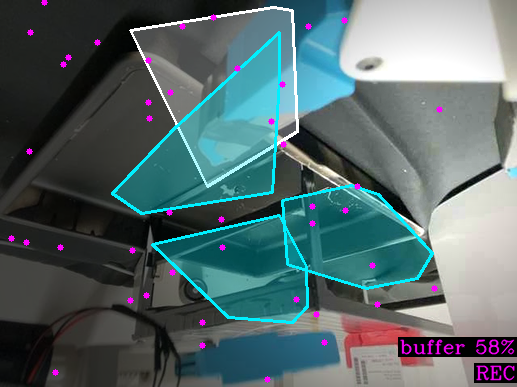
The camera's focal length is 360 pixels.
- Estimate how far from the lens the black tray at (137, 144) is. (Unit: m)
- Close to 0.318 m.
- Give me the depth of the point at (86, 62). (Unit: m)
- 0.240 m, roughly.
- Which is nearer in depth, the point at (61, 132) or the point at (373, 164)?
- That would be the point at (61, 132).
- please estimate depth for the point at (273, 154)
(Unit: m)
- Estimated at 0.324 m.
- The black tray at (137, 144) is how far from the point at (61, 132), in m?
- Straight line: 0.087 m.
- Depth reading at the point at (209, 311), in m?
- It's about 0.305 m away.
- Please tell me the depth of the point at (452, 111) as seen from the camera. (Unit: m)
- 0.287 m.
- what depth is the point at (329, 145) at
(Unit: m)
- Around 0.320 m.
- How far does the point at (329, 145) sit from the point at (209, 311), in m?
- I'd say 0.177 m.
